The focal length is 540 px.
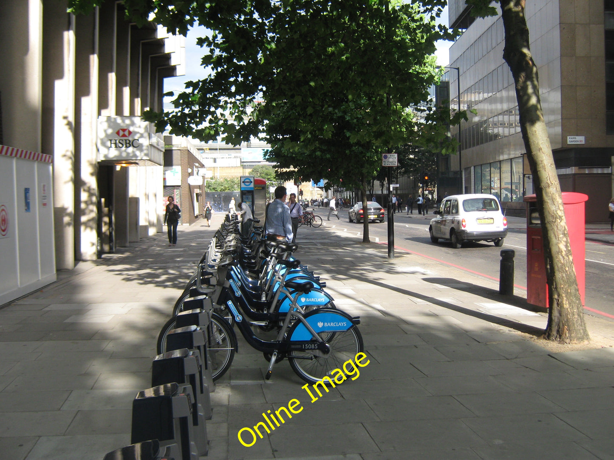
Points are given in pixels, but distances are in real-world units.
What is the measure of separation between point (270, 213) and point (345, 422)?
5.90 meters

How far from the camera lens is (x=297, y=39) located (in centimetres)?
820

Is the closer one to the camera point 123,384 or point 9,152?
point 123,384

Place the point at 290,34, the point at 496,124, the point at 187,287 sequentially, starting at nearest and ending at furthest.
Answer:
the point at 187,287 → the point at 290,34 → the point at 496,124

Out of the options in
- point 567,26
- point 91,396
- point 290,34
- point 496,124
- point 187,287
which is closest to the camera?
point 91,396

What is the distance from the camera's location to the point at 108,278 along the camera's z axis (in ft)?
36.7

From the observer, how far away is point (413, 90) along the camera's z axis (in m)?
8.58

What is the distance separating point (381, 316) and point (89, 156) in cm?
991

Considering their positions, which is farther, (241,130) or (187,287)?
(241,130)

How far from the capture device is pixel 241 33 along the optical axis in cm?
780

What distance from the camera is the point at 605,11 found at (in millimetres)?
31062

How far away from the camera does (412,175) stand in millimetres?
69000

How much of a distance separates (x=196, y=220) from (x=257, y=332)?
35.2 meters

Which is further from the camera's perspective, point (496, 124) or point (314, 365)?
point (496, 124)

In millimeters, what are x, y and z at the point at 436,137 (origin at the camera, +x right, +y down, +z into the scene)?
(2201, -1574, 9148)

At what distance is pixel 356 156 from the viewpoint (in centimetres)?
1778

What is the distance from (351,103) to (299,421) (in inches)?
527

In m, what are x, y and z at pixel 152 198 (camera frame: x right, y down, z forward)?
(-6.86, -1.38, 23.81)

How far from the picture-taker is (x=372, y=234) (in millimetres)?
24688

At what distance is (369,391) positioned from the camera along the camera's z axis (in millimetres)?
4582

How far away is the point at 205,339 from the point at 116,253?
43.8ft

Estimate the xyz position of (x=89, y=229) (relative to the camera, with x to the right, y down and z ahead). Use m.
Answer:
(-5.64, -0.01, 13.89)

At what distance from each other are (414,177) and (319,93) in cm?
5742
